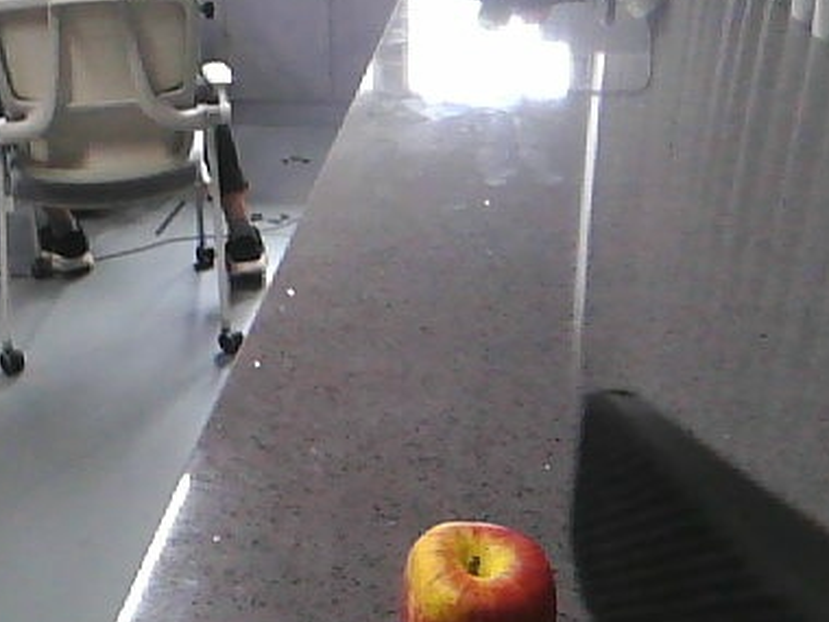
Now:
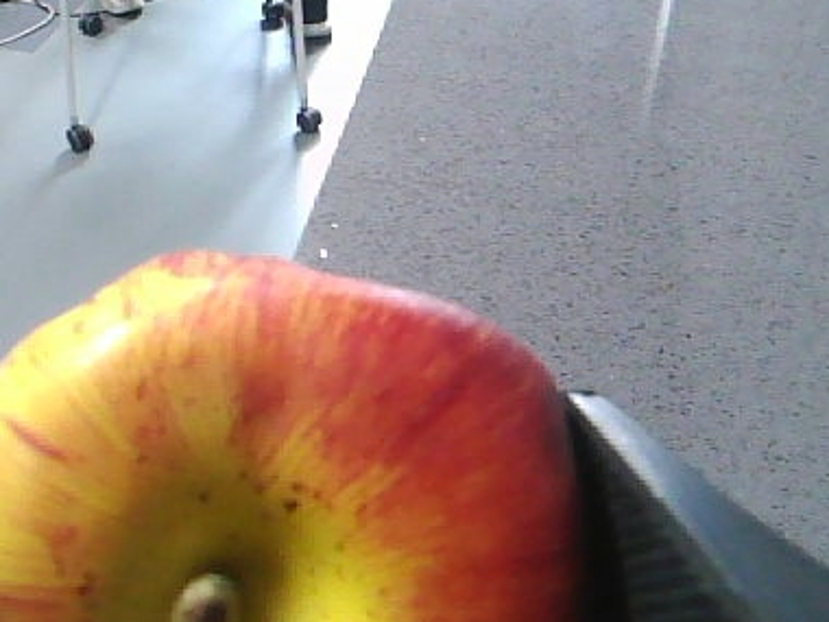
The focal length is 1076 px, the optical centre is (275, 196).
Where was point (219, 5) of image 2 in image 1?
[158, 261]
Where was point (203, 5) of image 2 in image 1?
[144, 261]
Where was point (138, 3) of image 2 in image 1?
[87, 261]
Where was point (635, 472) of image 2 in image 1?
on the gripper
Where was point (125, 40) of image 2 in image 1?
[73, 294]
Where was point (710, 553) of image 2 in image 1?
on the gripper
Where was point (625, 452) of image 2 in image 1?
on the gripper
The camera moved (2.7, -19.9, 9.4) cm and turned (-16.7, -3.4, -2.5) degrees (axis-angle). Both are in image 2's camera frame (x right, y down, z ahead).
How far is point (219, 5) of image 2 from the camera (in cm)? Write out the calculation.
Match in image 1: (158, 261)
Lens distortion: small
Without the rotation = (158, 261) rotated by (16.7, 3.4, 2.5) degrees = (225, -61)
Disparity in y = -61 - 5 = -66 px
Pixels from centre = -61 - 196 = -257 px
Depth = (focal length * move down - pixels from centre * move ahead) / disparity = (1076 * (-19.9) - (-257) * 9.4) / (-66) = (-21412.4 - (-2415.8)) / (-66) = -18996.6 / (-66) = 287.8 cm
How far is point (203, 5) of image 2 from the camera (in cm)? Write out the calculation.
Match in image 1: (144, 261)
Lens distortion: small
Without the rotation = (144, 261) rotated by (16.7, 3.4, 2.5) degrees = (211, -61)
Disparity in y = -61 - 5 = -66 px
Pixels from centre = -61 - 196 = -257 px
Depth = (focal length * move down - pixels from centre * move ahead) / disparity = (1076 * (-19.9) - (-257) * 9.4) / (-66) = (-21412.4 - (-2415.8)) / (-66) = -18996.6 / (-66) = 287.8 cm
